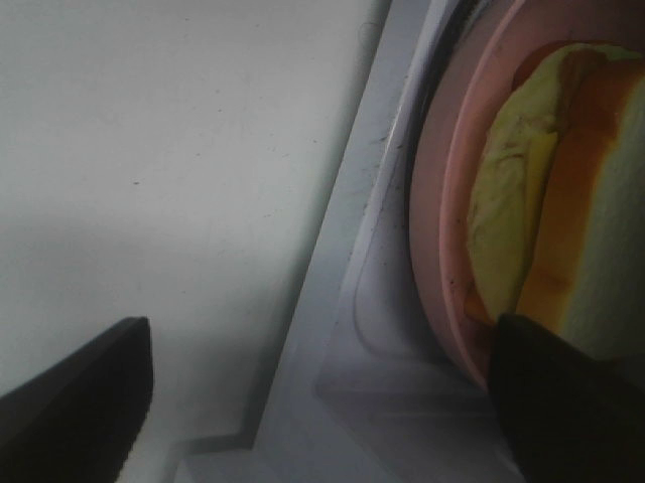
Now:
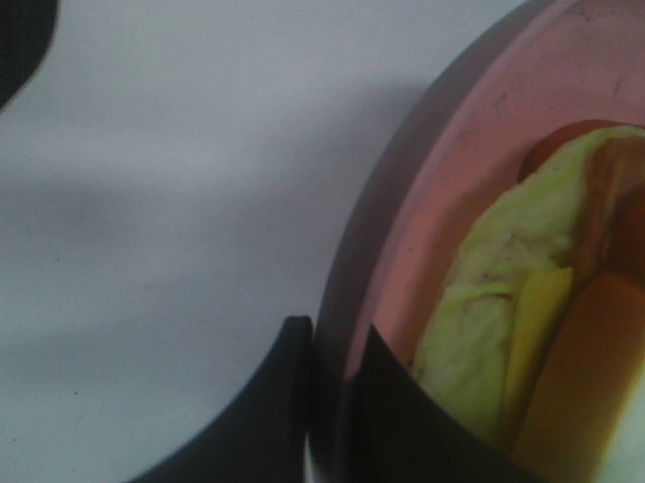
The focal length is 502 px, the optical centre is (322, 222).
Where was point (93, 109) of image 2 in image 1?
out of view
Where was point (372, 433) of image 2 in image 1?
on the gripper
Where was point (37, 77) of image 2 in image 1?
out of view
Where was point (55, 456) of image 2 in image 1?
out of view
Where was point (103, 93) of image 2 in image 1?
out of view
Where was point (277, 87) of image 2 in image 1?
out of view
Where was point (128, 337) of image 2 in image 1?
out of view
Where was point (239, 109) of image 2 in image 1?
out of view
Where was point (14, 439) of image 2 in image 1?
out of view
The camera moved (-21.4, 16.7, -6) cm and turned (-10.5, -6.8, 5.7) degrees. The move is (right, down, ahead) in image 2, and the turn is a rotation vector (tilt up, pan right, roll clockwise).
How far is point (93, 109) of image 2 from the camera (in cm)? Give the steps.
Match in image 1: out of view, so can't triangulate
Depth ≈ 19.8 cm
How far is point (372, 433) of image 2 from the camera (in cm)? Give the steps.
Match in image 1: it moves with the camera, so can't triangulate
Depth ≈ 7.1 cm
